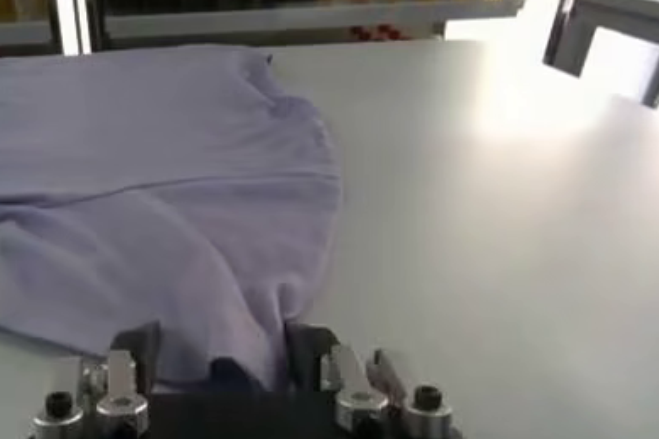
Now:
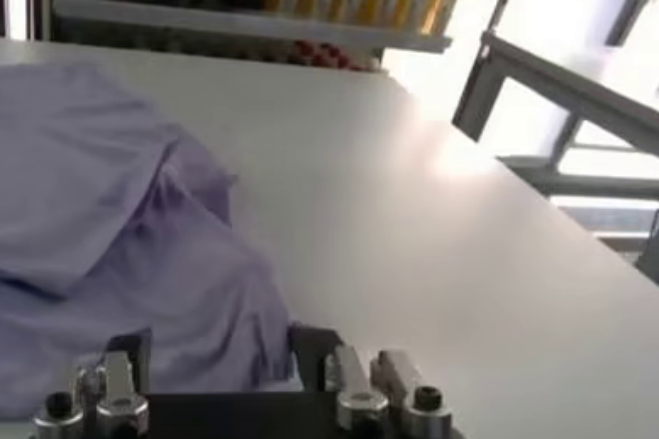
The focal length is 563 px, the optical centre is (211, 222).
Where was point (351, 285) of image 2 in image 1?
[524, 267]
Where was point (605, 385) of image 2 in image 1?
out of view
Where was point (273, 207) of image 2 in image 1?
[403, 191]
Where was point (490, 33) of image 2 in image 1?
out of view
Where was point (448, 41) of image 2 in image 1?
[520, 2]
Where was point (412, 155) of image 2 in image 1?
[537, 116]
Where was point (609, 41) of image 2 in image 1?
out of view
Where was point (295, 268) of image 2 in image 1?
[452, 255]
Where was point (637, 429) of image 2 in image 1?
out of view
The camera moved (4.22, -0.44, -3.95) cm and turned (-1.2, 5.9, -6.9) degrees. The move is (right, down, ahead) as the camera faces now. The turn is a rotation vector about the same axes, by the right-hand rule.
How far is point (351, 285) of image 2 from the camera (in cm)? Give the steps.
Same point in image 1: (524, 267)
Lens distortion: small
Corrected for the turn = (524, 267) rotated by (1.2, -5.9, 6.9) degrees = (445, 285)
Disparity in x = 445 - 351 = 94 px
Pixels from centre = 445 - 211 = 234 px
Depth = (focal length × move right - pixels from centre × move ahead) / disparity = (563 × 4.22 - 234 × (-3.95)) / 94 = (2375.86 - (-924.3)) / 94 = 3300.16 / 94 = 35.1 cm
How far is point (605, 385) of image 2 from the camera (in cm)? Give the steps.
Same point in image 1: out of view, so can't triangulate
Depth by eye ≈ 30.5 cm
